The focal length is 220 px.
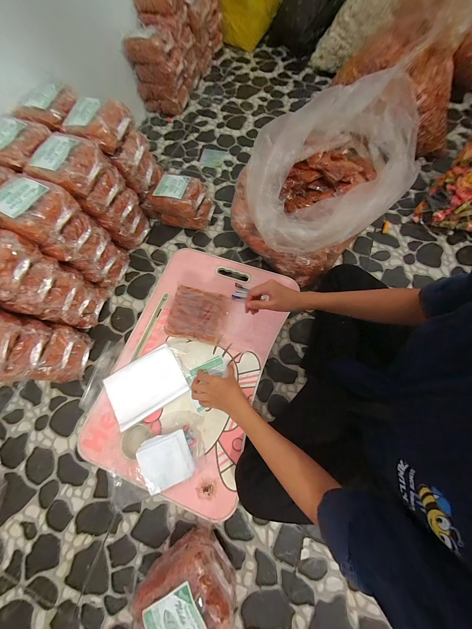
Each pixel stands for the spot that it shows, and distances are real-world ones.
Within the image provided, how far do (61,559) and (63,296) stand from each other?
22.52 inches

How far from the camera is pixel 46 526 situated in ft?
1.596

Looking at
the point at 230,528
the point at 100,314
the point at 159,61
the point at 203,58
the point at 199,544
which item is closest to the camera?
the point at 199,544

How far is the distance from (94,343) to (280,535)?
0.650 meters

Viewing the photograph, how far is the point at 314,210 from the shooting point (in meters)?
0.561

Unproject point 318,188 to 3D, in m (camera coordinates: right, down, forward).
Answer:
(0.237, -0.364, 0.627)

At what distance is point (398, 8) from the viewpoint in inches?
20.45

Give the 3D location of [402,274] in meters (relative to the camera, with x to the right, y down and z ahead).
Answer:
(0.473, -0.113, 0.618)

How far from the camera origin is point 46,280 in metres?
0.461

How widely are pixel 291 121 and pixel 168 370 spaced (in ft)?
2.070

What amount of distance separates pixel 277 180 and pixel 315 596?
860 mm

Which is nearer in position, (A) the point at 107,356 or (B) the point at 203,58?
(A) the point at 107,356

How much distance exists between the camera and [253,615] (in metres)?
0.430

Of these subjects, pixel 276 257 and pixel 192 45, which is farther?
pixel 192 45

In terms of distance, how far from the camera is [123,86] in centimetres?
79.8

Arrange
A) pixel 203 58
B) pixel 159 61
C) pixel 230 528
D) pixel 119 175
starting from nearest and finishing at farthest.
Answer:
pixel 230 528 → pixel 119 175 → pixel 159 61 → pixel 203 58

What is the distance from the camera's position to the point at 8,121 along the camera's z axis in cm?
48.4

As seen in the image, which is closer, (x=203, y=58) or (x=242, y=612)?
(x=242, y=612)

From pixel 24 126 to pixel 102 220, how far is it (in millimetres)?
233

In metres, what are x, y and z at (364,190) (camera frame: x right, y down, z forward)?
(0.311, -0.299, 0.525)

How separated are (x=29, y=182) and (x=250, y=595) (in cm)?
94.6

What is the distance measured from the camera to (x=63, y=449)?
53.4cm

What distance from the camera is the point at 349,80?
59.8 cm
